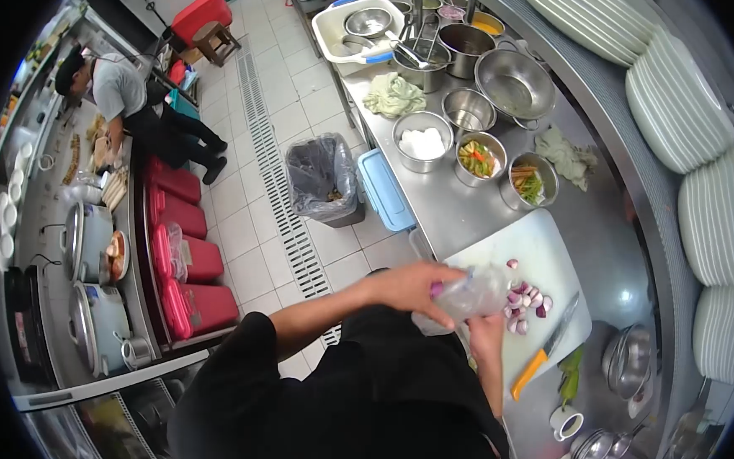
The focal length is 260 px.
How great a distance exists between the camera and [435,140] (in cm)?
62.3

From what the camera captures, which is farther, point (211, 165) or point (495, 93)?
point (211, 165)

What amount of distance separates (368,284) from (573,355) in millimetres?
621

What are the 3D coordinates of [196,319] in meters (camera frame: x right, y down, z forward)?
(-0.890, 0.454, 1.073)

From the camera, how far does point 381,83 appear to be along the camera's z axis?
682mm

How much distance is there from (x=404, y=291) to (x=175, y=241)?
130.9 cm

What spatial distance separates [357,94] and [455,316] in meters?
0.648

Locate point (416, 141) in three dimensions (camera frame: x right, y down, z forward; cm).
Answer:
(12.5, -22.5, 62.8)

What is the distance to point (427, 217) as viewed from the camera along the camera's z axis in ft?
1.987

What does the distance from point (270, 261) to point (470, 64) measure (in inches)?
57.97

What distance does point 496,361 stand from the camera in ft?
1.092

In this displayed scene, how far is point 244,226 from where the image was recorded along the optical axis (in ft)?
5.372

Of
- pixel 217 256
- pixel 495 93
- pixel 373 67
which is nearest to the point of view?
pixel 495 93

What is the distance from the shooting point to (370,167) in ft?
3.541

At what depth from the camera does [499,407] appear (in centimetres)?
31.9

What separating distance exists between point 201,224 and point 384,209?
138.3 cm

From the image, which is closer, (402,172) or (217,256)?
(402,172)

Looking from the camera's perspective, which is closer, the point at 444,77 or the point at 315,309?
the point at 315,309

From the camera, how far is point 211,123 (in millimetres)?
1869

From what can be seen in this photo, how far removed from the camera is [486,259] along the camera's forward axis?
54.4 cm

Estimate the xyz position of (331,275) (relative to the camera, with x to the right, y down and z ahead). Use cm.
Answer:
(-21.0, 26.7, 148.7)

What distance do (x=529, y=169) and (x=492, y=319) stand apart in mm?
427

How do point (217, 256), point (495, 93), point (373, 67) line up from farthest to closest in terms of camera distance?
1. point (217, 256)
2. point (373, 67)
3. point (495, 93)
